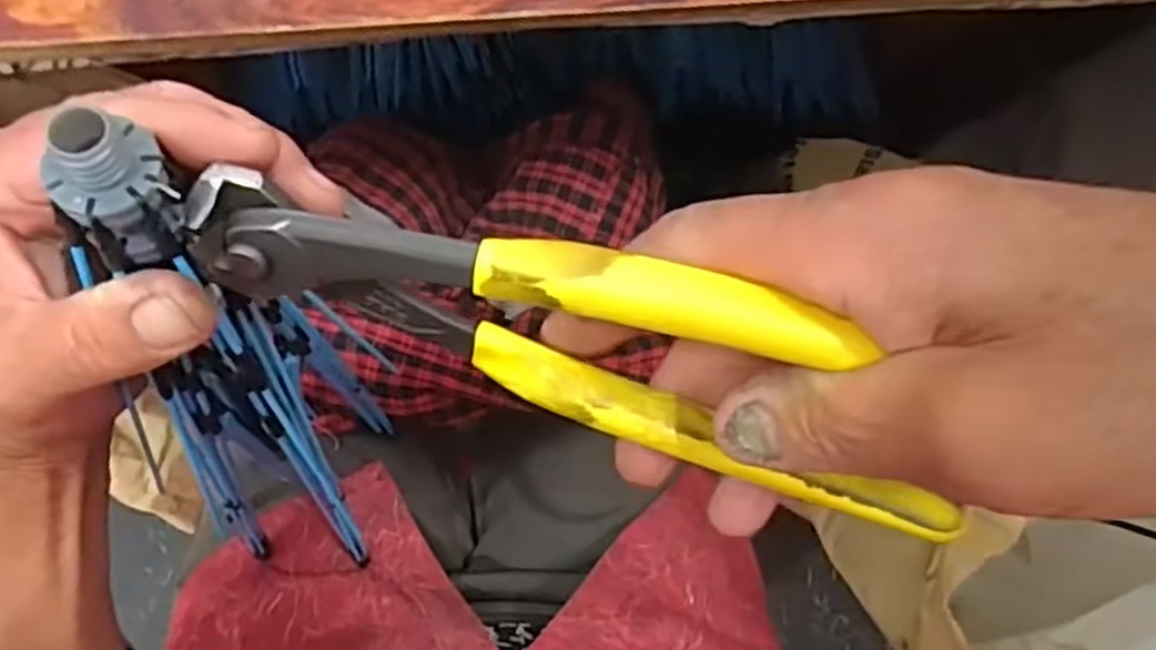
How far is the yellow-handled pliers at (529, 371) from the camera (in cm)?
19.8
